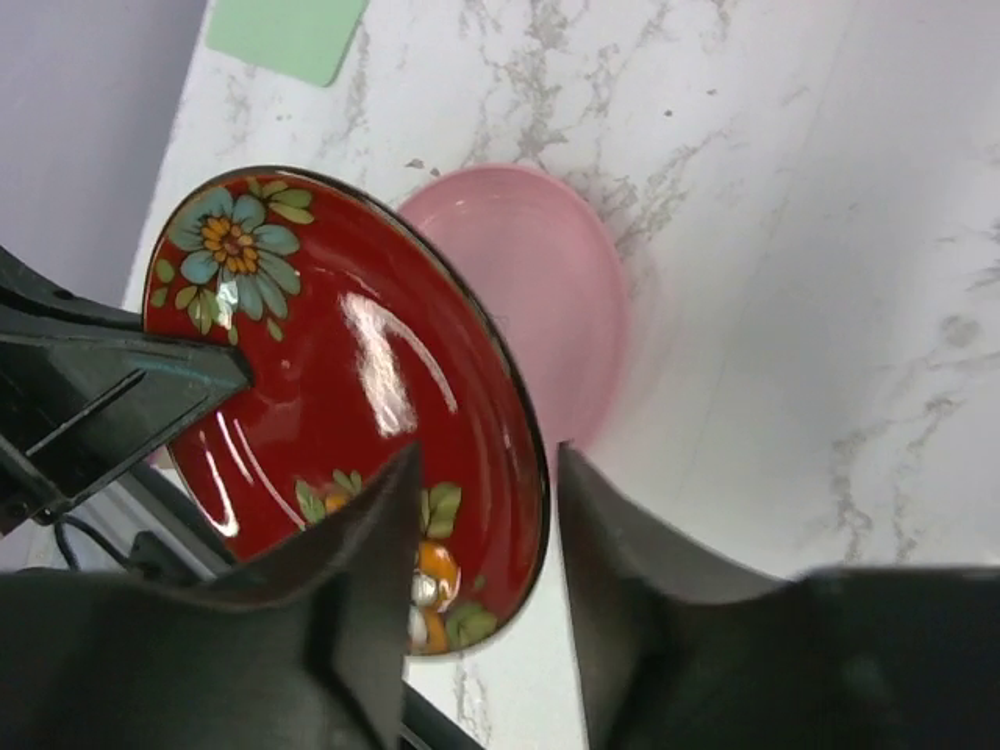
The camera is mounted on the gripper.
Q: For the fingertips, which is closer: the dark red floral plate at pixel (372, 350) or the pink plate at pixel (528, 246)? Answer in JSON.
A: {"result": "dark red floral plate"}
